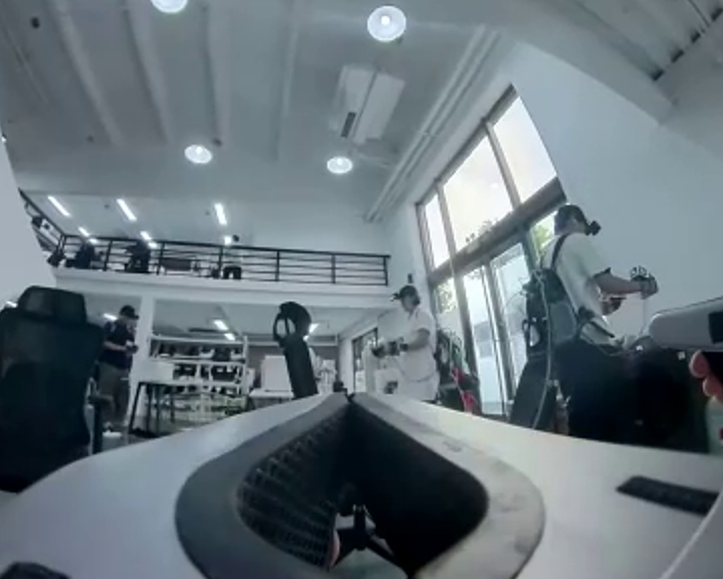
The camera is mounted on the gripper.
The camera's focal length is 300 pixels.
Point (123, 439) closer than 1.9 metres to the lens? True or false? False
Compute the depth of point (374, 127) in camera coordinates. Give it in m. 5.11 metres
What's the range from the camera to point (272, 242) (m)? 6.54 metres
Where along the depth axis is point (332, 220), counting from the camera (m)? 7.02 metres
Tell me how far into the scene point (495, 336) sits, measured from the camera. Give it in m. 4.26 metres
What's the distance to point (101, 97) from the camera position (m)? 4.09 metres
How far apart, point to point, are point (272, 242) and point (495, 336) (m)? 4.87 metres
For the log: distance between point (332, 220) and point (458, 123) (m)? 3.63 metres
